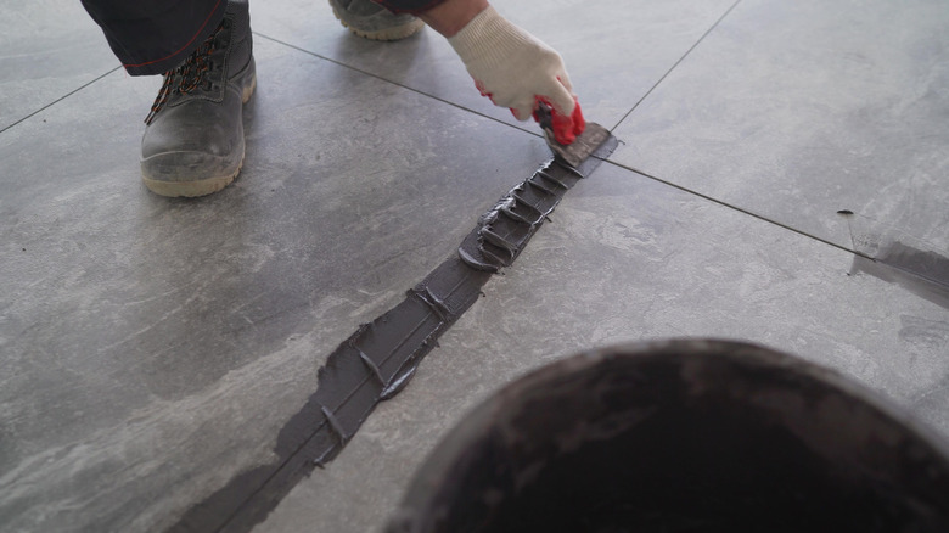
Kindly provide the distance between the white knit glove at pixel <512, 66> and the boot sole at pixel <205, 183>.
40.7cm or so.
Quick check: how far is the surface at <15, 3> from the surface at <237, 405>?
Somewhere around 101.0cm.
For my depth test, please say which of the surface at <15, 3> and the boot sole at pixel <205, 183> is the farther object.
That would be the surface at <15, 3>.
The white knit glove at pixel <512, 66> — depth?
That's 92.5cm.
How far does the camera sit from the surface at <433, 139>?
106.0cm.
